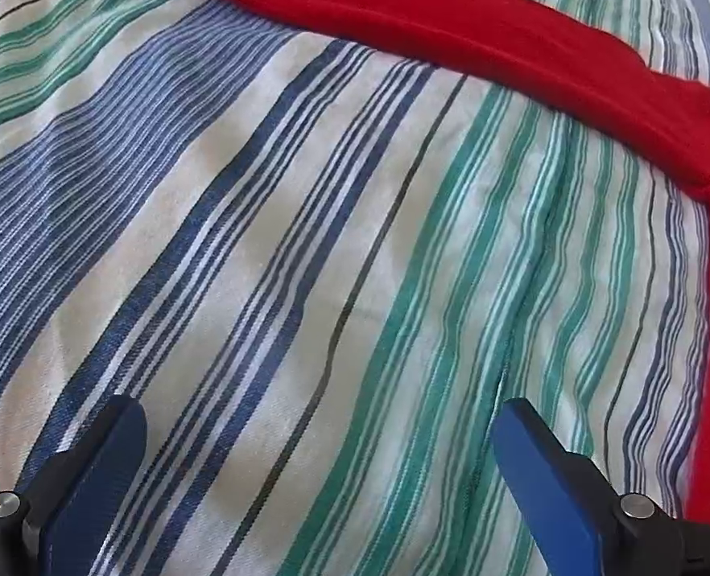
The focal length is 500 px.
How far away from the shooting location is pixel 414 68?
8.24 inches

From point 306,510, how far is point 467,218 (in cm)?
12.0

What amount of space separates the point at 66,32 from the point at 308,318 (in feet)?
0.544

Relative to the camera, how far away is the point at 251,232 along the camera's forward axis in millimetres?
154

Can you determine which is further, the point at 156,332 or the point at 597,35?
the point at 597,35

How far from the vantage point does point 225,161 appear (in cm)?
16.2

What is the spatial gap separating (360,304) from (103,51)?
14.7cm

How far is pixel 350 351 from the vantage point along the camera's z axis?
15.0 cm

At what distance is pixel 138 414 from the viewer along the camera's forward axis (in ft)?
0.344

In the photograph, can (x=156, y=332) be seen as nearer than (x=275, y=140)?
Yes

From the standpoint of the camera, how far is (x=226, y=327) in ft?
0.449

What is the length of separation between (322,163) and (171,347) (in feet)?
0.286

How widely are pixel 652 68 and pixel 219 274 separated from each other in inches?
13.75

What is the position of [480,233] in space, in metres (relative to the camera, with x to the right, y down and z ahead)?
(0.048, -0.020, 0.185)

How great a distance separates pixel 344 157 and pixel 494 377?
0.314ft

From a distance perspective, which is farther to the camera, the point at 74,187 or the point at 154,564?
the point at 74,187

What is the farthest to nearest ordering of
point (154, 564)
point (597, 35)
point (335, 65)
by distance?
point (597, 35) > point (335, 65) > point (154, 564)

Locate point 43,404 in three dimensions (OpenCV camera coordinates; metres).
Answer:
(-0.079, 0.031, 0.107)

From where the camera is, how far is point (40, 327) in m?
0.113

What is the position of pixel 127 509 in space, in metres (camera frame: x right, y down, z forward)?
(-0.058, 0.058, 0.110)

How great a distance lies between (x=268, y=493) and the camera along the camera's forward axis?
123 mm

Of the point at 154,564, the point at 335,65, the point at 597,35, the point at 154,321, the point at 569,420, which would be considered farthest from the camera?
the point at 597,35

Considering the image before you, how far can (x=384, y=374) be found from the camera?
0.151m
